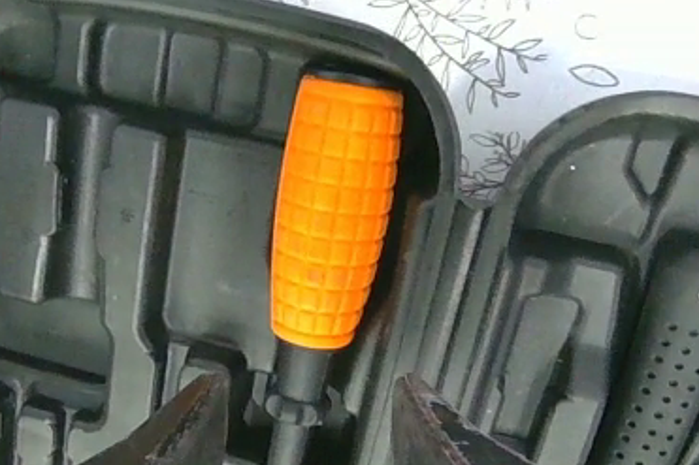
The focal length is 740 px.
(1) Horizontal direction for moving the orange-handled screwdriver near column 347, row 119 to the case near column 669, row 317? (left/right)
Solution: Right
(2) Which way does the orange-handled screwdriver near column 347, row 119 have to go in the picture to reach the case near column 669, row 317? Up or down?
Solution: Down
